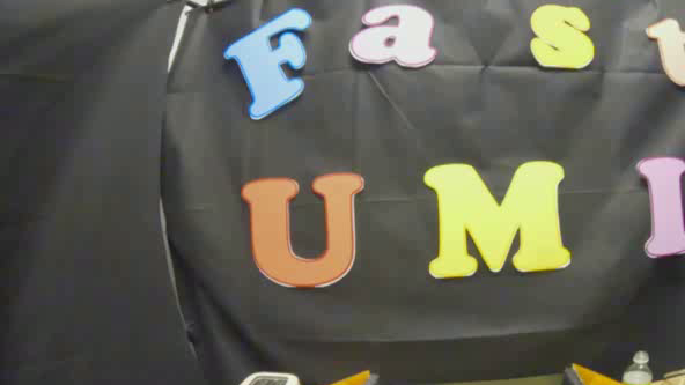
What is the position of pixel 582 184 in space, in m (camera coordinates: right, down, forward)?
(0.566, -0.033, 0.759)

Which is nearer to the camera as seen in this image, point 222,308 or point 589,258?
point 589,258

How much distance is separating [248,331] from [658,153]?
119.6 cm

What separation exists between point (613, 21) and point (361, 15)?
755 mm

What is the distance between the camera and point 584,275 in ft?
2.33

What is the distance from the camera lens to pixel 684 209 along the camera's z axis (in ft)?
2.14

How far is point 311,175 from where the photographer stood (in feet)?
2.98

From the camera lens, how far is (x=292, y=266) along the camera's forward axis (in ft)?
2.89

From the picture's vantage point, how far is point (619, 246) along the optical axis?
694mm

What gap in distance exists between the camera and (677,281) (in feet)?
2.08

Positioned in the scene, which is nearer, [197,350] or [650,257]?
[650,257]

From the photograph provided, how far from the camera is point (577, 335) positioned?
689 millimetres

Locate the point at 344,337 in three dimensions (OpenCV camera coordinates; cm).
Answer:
(-1.5, 38.5, 82.7)

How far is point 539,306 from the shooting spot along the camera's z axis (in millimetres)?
729

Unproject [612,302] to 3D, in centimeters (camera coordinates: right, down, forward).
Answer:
(62.7, 30.2, 67.7)

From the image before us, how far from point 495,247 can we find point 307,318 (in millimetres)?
491

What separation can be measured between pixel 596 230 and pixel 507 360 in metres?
0.42

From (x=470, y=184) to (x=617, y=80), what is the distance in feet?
1.80

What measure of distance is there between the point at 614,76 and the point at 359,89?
69.5 centimetres

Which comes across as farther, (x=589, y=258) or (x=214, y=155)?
(x=214, y=155)

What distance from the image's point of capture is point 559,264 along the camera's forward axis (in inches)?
29.07
